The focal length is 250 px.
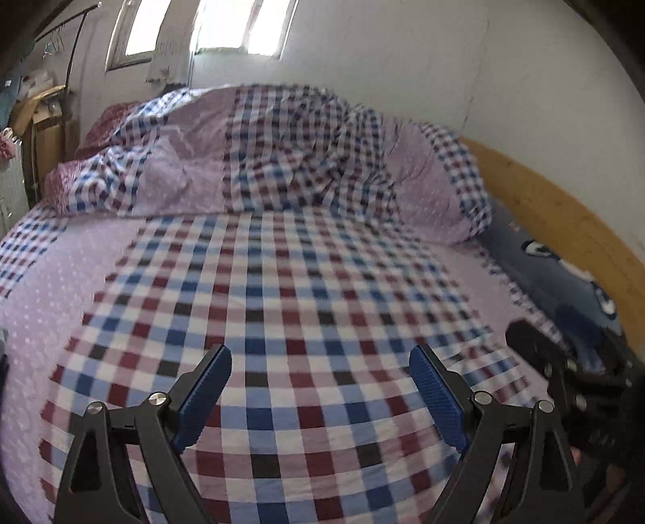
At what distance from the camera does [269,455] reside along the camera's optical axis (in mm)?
177

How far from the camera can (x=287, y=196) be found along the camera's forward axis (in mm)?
599

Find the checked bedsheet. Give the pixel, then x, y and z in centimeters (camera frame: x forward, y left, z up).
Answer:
(307, 306), at (35.3, 1.5, -3.9)

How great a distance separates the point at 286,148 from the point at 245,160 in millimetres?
135

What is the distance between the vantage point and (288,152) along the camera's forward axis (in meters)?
0.64

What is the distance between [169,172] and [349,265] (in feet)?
1.59

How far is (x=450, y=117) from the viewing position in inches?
44.01

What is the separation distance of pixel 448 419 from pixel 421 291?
0.42 meters

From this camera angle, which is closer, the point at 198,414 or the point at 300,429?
the point at 198,414

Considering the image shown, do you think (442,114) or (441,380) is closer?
(441,380)

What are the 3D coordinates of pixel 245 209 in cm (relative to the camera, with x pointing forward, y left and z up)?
(54.4, 16.8, 16.3)

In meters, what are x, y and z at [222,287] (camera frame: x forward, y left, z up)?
(0.347, 0.141, -0.011)

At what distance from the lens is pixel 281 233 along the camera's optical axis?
0.50 metres

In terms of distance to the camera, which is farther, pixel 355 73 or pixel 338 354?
pixel 355 73

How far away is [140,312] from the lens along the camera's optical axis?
267 mm

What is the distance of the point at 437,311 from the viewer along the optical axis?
0.42 metres

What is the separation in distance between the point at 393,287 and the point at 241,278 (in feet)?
0.87

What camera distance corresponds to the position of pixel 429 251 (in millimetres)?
619
